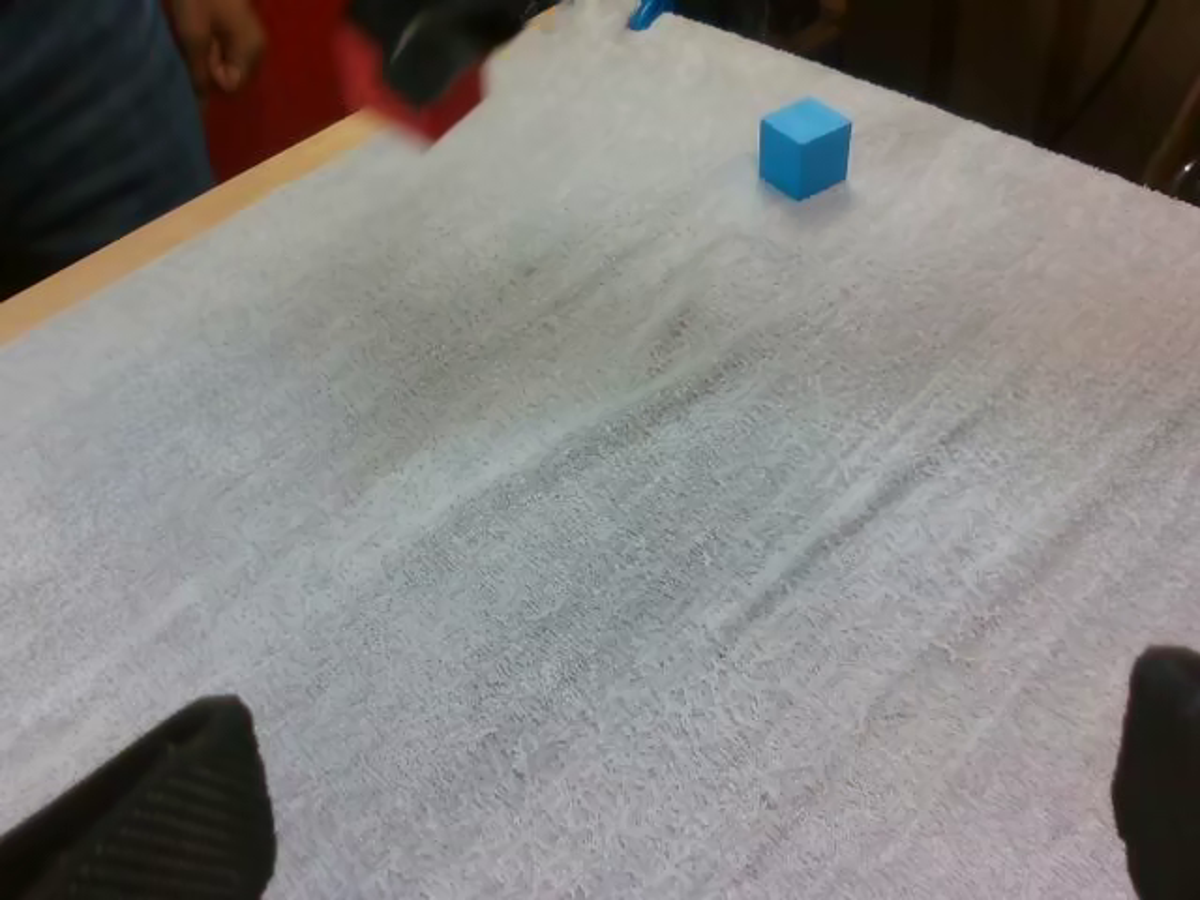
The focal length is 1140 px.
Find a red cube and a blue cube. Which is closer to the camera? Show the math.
Red cube: at (450, 107), depth ≈ 42.9 cm
Blue cube: at (803, 147), depth ≈ 67.9 cm
Comparison: 42.9 < 67.9
Closer to the camera: red cube
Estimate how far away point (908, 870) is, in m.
0.416
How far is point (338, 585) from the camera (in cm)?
52.5
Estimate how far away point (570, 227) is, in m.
0.702
